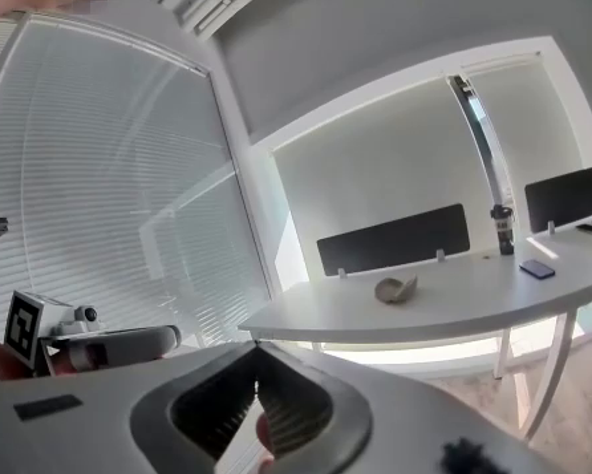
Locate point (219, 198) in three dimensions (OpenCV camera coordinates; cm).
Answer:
(-38.9, -20.2, 97.0)

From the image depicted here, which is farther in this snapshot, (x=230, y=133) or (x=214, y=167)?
(x=230, y=133)

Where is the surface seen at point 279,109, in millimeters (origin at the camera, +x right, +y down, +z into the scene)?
(-90, -885, 1259)

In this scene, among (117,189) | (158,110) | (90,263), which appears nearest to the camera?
(90,263)

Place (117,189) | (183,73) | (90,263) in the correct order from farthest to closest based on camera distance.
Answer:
1. (183,73)
2. (117,189)
3. (90,263)

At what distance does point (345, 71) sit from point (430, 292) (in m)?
1.286

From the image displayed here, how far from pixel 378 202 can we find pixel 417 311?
2.520 ft

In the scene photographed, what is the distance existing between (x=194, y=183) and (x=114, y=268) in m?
0.524

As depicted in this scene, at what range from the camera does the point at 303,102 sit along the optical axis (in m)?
1.152

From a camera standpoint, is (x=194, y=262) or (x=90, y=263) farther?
(x=194, y=262)

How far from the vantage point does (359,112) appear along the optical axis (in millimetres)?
1170

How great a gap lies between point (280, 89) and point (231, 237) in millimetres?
1099

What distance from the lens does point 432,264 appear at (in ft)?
3.009

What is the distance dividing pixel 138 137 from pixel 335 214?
1171 mm

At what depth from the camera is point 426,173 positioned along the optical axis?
1.069 meters

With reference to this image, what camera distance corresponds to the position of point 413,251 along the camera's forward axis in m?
0.984

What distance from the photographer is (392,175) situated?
45.28 inches

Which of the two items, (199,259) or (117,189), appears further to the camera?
(199,259)

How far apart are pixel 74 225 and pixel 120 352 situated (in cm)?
61.3

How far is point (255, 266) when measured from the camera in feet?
3.548

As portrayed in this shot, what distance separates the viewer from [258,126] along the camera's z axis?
4.377ft

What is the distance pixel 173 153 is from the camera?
779 mm

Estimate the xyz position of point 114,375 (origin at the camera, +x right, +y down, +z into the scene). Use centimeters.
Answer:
(-6.9, 5.6, 4.9)
